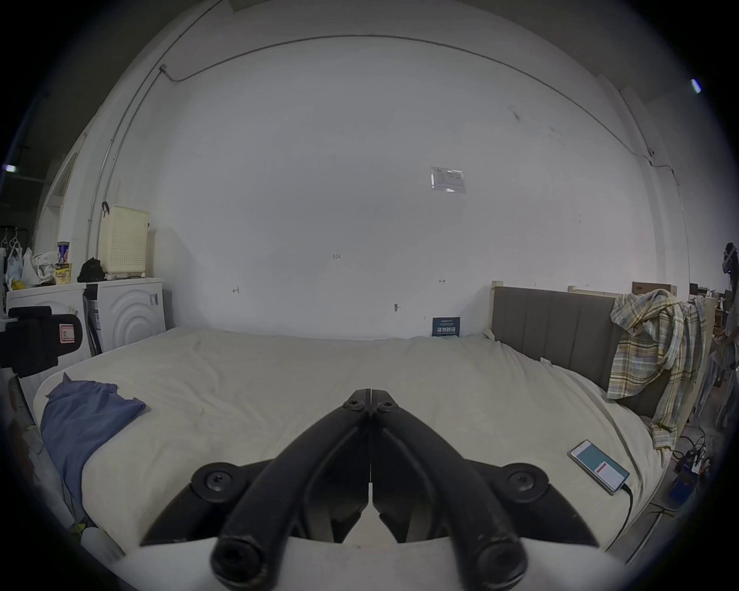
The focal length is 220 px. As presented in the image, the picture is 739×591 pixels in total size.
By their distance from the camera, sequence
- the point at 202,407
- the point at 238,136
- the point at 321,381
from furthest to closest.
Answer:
the point at 238,136
the point at 321,381
the point at 202,407

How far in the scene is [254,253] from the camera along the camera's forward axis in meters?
1.183

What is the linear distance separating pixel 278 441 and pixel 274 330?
937mm

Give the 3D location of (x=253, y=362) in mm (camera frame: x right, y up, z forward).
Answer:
(-444, -256, 740)

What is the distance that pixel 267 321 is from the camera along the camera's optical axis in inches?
47.71

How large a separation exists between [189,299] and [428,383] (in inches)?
61.64

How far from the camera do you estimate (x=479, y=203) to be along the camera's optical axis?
1190mm

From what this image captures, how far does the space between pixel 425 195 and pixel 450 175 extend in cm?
22.9

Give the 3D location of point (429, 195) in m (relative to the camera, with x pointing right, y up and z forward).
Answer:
(0.358, 0.595, 1.182)

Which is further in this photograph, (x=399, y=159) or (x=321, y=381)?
(x=399, y=159)

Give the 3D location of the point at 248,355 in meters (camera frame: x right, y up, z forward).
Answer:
(-0.509, -0.250, 0.808)

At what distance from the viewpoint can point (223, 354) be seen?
0.772 meters

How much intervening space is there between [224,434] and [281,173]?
1346mm

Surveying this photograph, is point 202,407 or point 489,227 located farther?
point 489,227

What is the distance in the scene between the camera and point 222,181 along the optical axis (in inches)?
44.69

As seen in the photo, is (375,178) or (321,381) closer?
(321,381)

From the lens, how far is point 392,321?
1232mm

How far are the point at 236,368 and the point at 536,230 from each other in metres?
1.886

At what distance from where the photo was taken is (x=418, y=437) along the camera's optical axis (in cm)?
6.8

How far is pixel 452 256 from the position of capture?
121.6 centimetres

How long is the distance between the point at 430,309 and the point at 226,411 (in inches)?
43.29

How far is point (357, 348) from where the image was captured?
101.1 centimetres

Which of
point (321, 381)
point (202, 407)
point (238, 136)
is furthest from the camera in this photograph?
point (238, 136)
